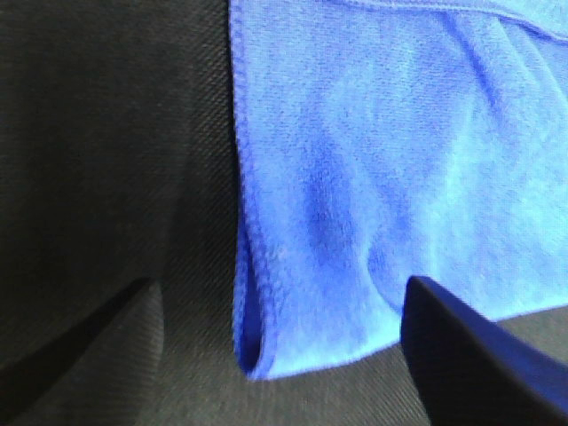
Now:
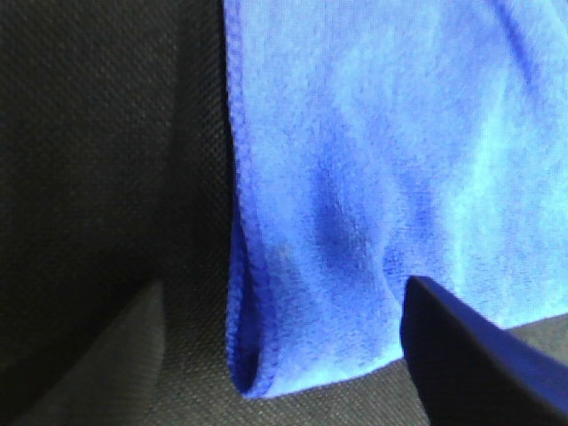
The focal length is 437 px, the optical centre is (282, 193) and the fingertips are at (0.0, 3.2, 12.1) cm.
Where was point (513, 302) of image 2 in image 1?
[486, 298]
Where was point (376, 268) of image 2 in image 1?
[361, 267]
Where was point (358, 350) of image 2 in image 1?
[347, 337]
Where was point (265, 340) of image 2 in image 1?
[266, 327]
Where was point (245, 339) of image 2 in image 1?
[249, 329]
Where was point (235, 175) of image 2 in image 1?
[240, 187]
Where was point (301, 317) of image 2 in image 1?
[296, 308]
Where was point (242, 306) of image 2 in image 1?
[246, 300]
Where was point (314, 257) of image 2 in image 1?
[308, 257]
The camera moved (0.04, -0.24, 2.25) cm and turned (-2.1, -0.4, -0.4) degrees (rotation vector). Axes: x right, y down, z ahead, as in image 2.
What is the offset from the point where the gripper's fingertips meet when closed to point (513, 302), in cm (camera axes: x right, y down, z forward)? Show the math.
In image 1: (486, 298)
Lens distortion: small
With the camera's turn undone = (486, 298) rotated by (2.1, 0.4, 0.4) degrees = (487, 283)
Shift in x = 487 − 513 = -26 px
Pixels from centre = 487 − 282 = 205 px
Depth = (focal length × move right − pixels from centre × move ahead) / shift = (437 × 0.04 − 205 × 2.25) / (-26) = (17.48 − 461.25) / (-26) = -443.77 / (-26) = 17.1 cm
Right of the camera ≈ 8.9 cm
Down from the camera ≈ 4.2 cm
Offset = (right, down, depth) − fingertips = (8.9, 4.2, 17.1) − (0.0, 3.2, 12.1) = (8.9, 1.0, 5.0) cm
Would the fingertips close on that exact spot? no
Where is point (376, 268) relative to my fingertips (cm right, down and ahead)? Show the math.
In image 1: (361, 267)
Lens distortion: small
With the camera's turn undone = (361, 267) rotated by (2.1, 0.4, 0.4) degrees = (363, 251)
Shift in y = 251 − 268 = -17 px
Pixels from centre = 251 − 193 = 58 px
Depth = (focal length × move down − pixels from centre × move ahead) / shift = (437 × (-0.24) − 58 × 2.25) / (-17) = (-104.88 − 130.5) / (-17) = -235.38 / (-17) = 13.8 cm
Right of the camera = (x − centre x) × depth / focal length = (376 − 282) × 13.8 / 437 = 3.0 cm
Down from the camera = (y − centre y) × depth / focal length = (268 − 193) × 13.8 / 437 = 2.4 cm
Offset = (right, down, depth) − fingertips = (3.0, 2.4, 13.8) − (0.0, 3.2, 12.1) = (3.0, -0.8, 1.7) cm
Would the fingertips close on that exact spot? no
